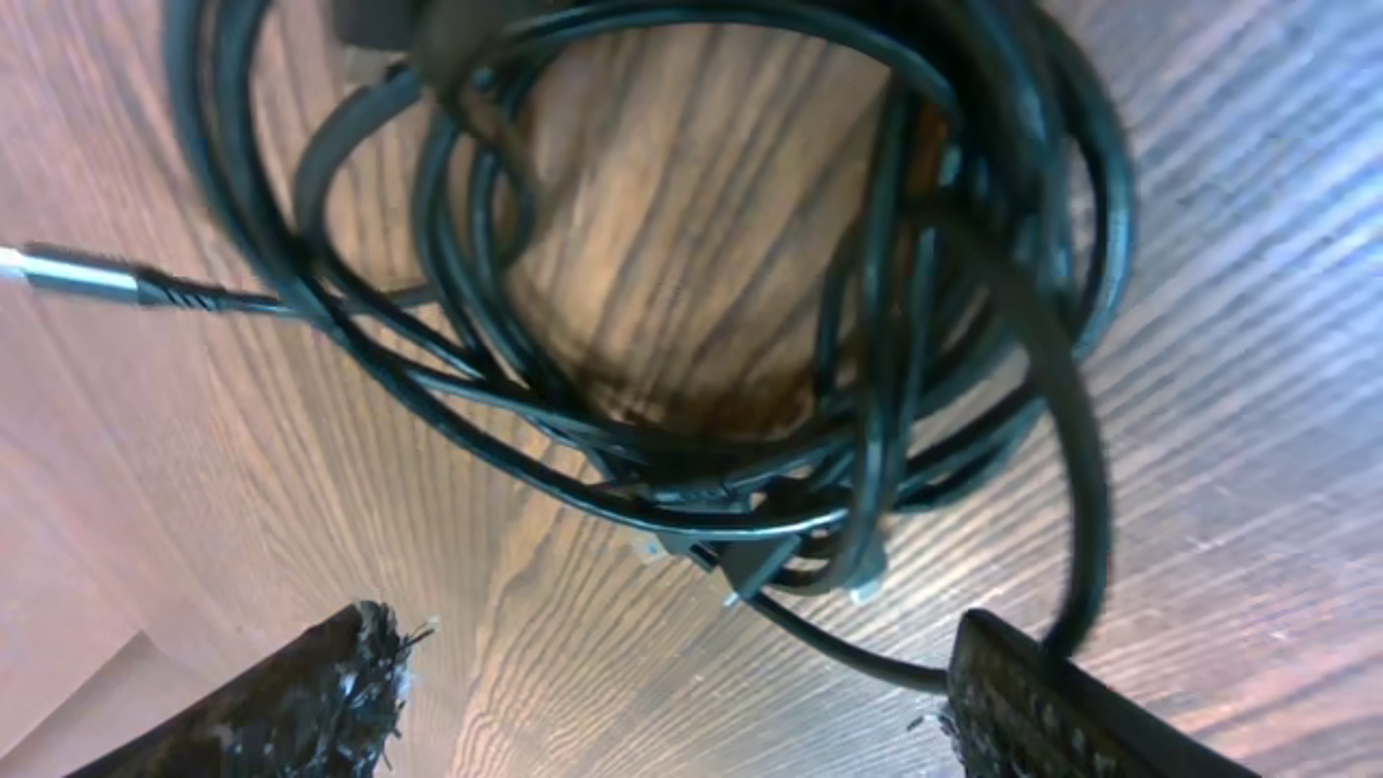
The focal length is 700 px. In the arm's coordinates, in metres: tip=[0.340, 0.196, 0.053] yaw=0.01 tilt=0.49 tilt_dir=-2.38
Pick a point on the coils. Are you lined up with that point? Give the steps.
Coils: at (714, 325)
Where the gripper would land: (805, 358)
Error right in the picture ≈ -0.019 m
Error up in the picture ≈ 0.002 m
Picture right, in the arm's axes = (cos(yaw), sin(yaw)) = (cos(0.01), sin(0.01)) = (1.000, 0.010)
Picture up, in the arm's axes = (-sin(yaw), cos(yaw)) = (-0.010, 1.000)
Move = error right × picture right + error up × picture up = -0.019 × (1.000, 0.010) + 0.002 × (-0.010, 1.000) = (-0.019, 0.002) m
Target = tip + move = (0.340, 0.196) + (-0.019, 0.002) = (0.321, 0.198) m
Distance to move = √((-0.019)² + 0.002²) = 0.019 m
Lined up (within 0.02 m)? 0.019 < 0.02, so yes
